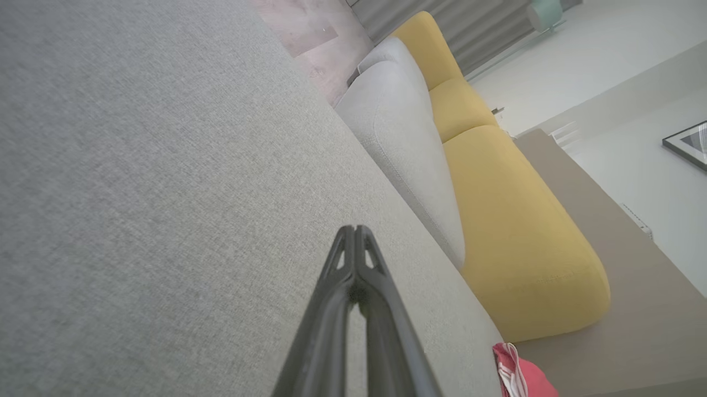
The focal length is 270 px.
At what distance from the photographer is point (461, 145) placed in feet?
5.027

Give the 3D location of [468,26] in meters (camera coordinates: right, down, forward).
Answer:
(1.352, -2.170, 3.090)

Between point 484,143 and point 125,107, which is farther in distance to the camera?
point 484,143

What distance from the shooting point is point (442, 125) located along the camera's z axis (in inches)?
71.68

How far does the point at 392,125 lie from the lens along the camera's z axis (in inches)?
29.01

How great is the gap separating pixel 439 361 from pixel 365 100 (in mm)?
759

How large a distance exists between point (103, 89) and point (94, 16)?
2.33 inches

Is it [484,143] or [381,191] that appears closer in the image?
[381,191]

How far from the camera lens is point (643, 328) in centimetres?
75.0

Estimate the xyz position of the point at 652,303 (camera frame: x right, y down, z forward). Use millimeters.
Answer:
(922, 289, 777)

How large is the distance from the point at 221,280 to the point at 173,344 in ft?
0.122

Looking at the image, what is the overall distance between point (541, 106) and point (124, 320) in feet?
7.919

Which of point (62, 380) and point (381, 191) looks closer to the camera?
point (62, 380)

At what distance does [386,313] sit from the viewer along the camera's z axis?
66mm

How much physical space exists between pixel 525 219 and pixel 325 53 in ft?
4.829

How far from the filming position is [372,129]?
2.181ft

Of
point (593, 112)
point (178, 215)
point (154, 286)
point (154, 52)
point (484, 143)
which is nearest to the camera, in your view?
point (154, 286)

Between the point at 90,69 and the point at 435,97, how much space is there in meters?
2.579

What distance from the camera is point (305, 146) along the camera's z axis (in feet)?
0.889

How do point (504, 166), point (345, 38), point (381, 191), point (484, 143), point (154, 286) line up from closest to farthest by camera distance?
point (154, 286) < point (381, 191) < point (504, 166) < point (484, 143) < point (345, 38)

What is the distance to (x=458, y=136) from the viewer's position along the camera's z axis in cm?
163.9

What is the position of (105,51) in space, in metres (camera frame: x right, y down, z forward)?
(-0.145, -0.093, 0.149)

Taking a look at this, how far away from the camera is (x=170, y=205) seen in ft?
0.473
